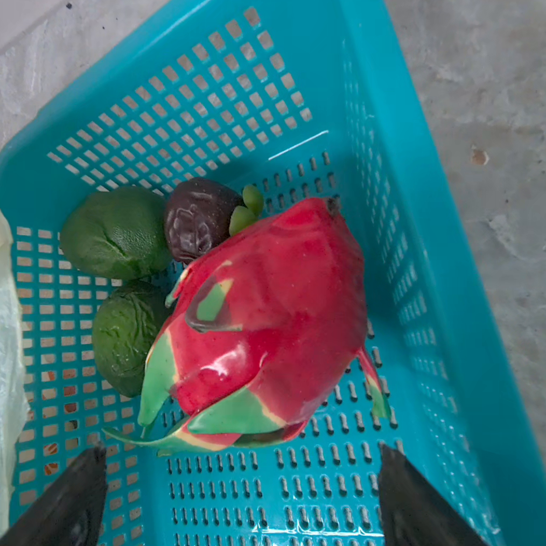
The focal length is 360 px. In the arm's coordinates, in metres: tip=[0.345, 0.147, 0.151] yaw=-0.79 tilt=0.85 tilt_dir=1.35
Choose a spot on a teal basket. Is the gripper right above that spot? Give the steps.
Teal basket: at (244, 84)
Going straight down, the gripper lands at: (368, 395)
Error right in the picture ≈ -0.047 m
Error up in the picture ≈ 0.165 m
Picture right, in the arm's axes = (cos(yaw), sin(yaw)) = (cos(-0.79), sin(-0.79)) = (0.704, -0.710)
Picture up, in the arm's axes = (-sin(yaw), cos(yaw)) = (0.710, 0.704)
Move = error right × picture right + error up × picture up = -0.047 × (0.704, -0.710) + 0.165 × (0.710, 0.704) = (0.084, 0.150) m
Target = tip + move = (0.345, 0.147) + (0.084, 0.150) = (0.429, 0.297) m
Distance to move = √(0.084² + 0.150²) = 0.172 m
Lined up (within 0.02 m)? 0.172 ≥ 0.02, so no
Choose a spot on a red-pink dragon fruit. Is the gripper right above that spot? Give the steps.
Red-pink dragon fruit: at (267, 318)
Going straight down, the gripper lands at: (368, 395)
Error right in the picture ≈ -0.012 m
Error up in the picture ≈ 0.036 m
Picture right, in the arm's axes = (cos(yaw), sin(yaw)) = (cos(-0.79), sin(-0.79)) = (0.704, -0.710)
Picture up, in the arm's axes = (-sin(yaw), cos(yaw)) = (0.710, 0.704)
Move = error right × picture right + error up × picture up = -0.012 × (0.704, -0.710) + 0.036 × (0.710, 0.704) = (0.017, 0.034) m
Target = tip + move = (0.345, 0.147) + (0.017, 0.034) = (0.362, 0.181) m
Distance to move = √(0.017² + 0.034²) = 0.038 m
Lined up (within 0.02 m)? 0.038 ≥ 0.02, so no
